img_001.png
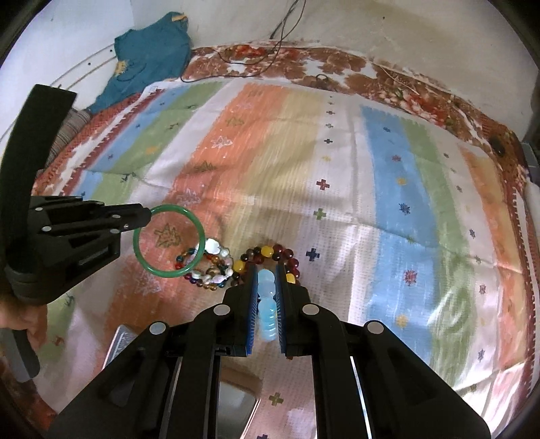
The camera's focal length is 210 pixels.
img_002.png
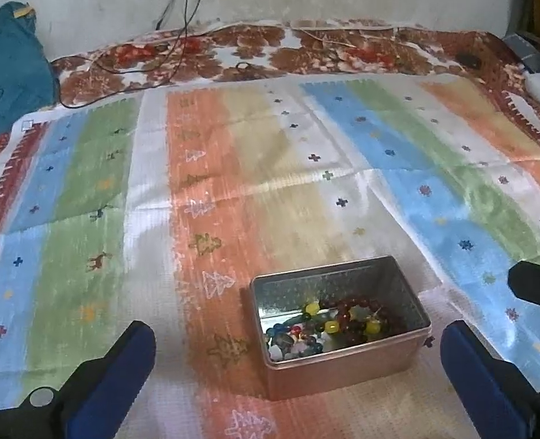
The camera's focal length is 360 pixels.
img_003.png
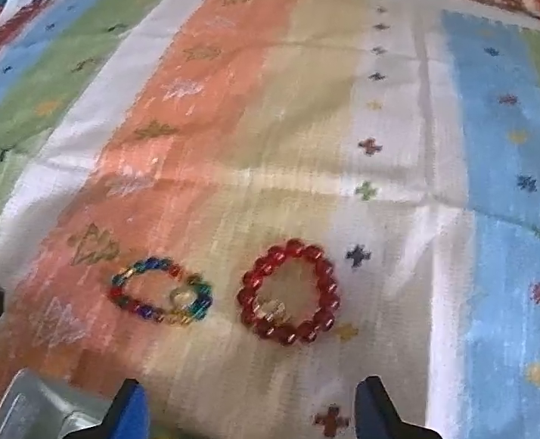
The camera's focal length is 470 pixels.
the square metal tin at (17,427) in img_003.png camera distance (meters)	0.199
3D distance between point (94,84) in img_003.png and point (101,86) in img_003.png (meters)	0.013
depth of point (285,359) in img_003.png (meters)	0.272
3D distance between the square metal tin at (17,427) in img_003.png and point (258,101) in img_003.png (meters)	0.339
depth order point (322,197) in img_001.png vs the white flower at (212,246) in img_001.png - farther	point (322,197) in img_001.png
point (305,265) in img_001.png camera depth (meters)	0.237
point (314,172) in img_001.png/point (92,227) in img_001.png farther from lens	point (314,172) in img_001.png
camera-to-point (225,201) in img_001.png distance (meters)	0.288
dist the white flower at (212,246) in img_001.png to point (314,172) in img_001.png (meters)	0.186
